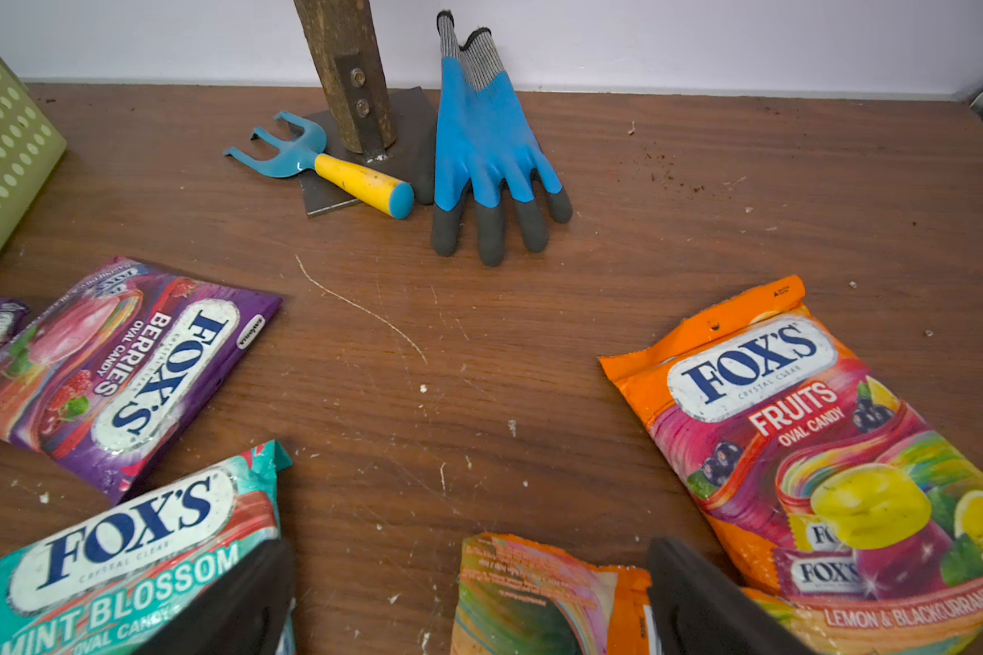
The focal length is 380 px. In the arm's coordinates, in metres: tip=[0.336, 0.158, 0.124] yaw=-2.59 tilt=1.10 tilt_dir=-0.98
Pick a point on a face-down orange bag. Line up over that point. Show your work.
Face-down orange bag: pixel (530, 609)
Where the gripper would land: (470, 598)
Offset right in the picture ≈ 0.024 m
Offset up in the picture ≈ -0.004 m
Picture right, in the arm's axes = (cos(yaw), sin(yaw)) = (cos(-2.59), sin(-2.59)) = (-0.852, -0.524)
Picture up, in the arm's axes = (-sin(yaw), cos(yaw)) = (0.524, -0.852)
Move = offset right × picture right + offset up × picture up = 0.024 × (-0.852, -0.524) + (-0.004) × (0.524, -0.852) = (-0.023, -0.009) m
New position = tip + move = (0.336, 0.158) + (-0.023, -0.009) = (0.313, 0.149) m
Length of the move = √((-0.023)² + (-0.009)²) = 0.025 m
Lined up already (within 0.02 m)? 0.025 ≥ 0.02, so no
